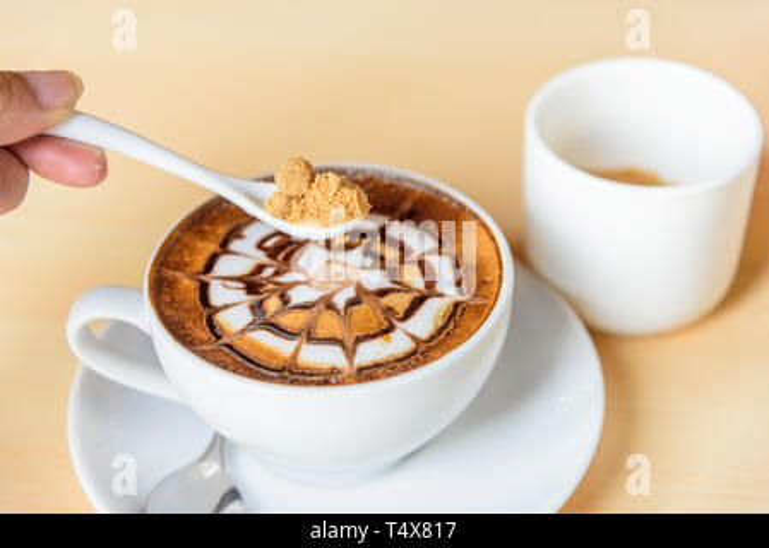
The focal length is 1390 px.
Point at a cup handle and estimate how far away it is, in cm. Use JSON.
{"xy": [107, 353], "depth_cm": 40.9}
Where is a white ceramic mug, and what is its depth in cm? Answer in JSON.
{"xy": [304, 410], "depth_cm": 36.6}
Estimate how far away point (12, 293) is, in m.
0.477
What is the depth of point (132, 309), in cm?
40.0
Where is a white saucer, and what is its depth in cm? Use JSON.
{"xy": [437, 476], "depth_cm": 40.6}
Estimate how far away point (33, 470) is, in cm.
41.9
